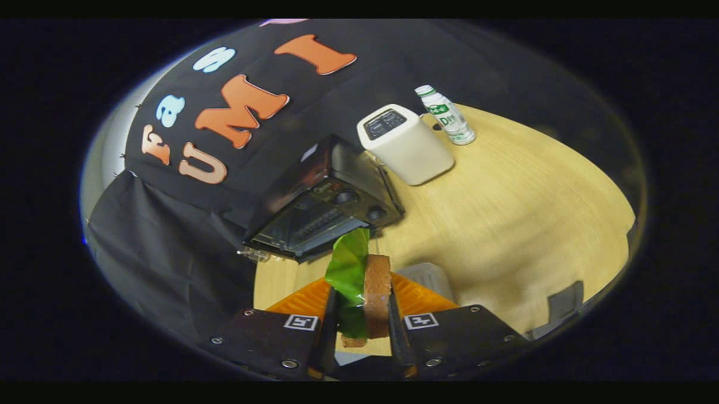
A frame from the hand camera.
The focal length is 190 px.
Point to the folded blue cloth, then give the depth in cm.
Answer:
Not found.
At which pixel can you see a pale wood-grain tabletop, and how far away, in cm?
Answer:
<522, 212>, 20.7 cm
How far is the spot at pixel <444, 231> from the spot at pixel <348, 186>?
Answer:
17.5 cm.
